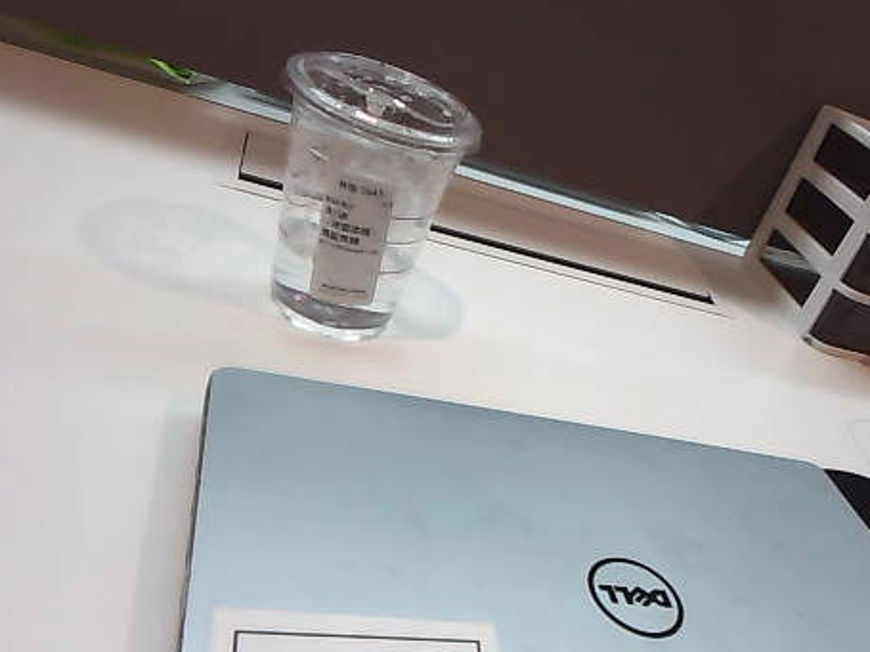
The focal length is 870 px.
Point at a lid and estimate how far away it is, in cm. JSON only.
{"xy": [373, 96], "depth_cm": 40.3}
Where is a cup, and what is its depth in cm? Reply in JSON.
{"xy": [377, 144], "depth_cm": 38.7}
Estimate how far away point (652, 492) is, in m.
0.40
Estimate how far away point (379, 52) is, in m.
0.66
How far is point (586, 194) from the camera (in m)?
0.78
